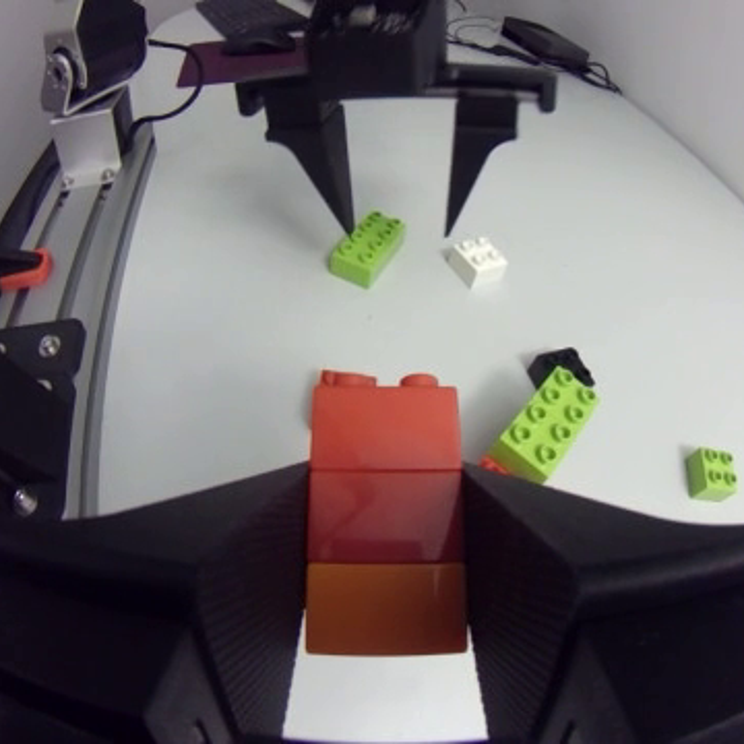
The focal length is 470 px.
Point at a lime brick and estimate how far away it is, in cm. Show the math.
Position in the image: (366, 246)
Edges: (348, 233), (388, 263)
Size in pixels = sqrt((388 - 348)^2 + (263 - 233)^2) = 50 px
True size: about 3.7 cm
Distance = focal length * true size / size in pixels = 470 * 3.7 / 50 = 34.8 cm
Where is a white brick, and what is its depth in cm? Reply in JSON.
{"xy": [476, 261], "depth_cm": 33.5}
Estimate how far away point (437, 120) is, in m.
0.54
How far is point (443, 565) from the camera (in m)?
0.09
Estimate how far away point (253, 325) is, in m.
0.29
